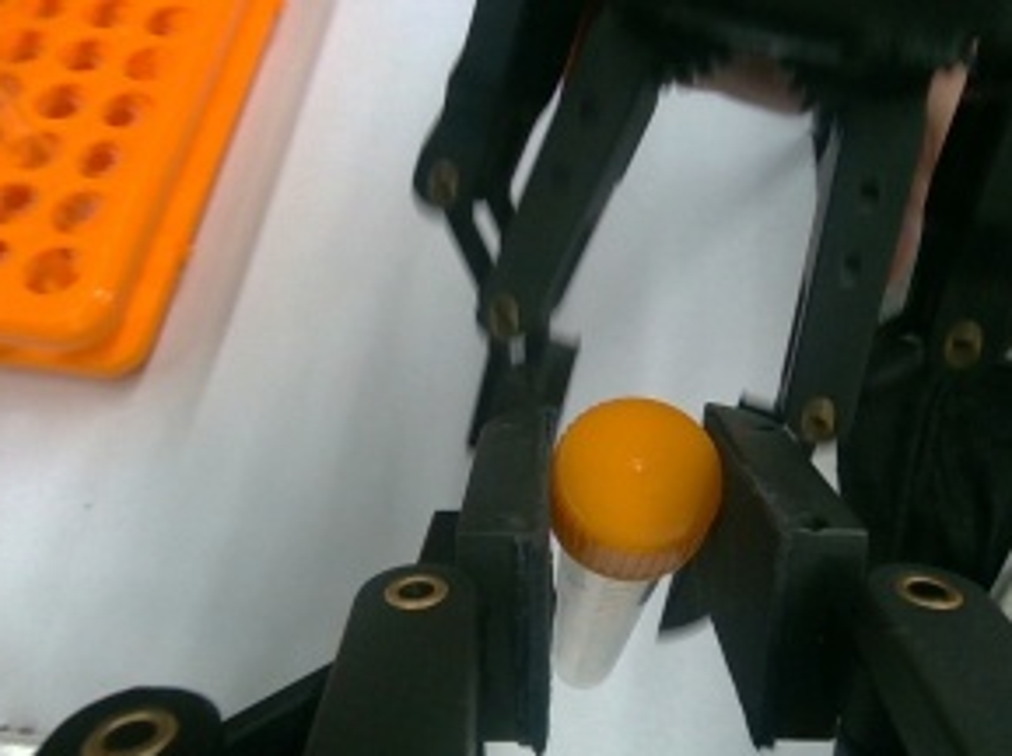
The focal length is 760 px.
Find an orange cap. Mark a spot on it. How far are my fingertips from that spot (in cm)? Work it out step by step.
Where the fingertips would meet: at (621, 470), depth: about 11.4 cm
Orange cap: at (635, 463), depth: about 8.2 cm
Forward = object depth - fingertip depth = 8.2 - 11.4 = -3.2 cm
Right of the fingertips: about -0.1 cm
Down from the fingertips: about -0.3 cm
Straight-line distance = sqrt(forward^2 + right^2 + down^2) = sqrt((-3.2)^2 + (-0.1)^2 + (-0.3)^2) = 3.2 cm
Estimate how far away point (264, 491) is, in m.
0.26
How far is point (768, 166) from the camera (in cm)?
33.6
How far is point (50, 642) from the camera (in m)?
0.23
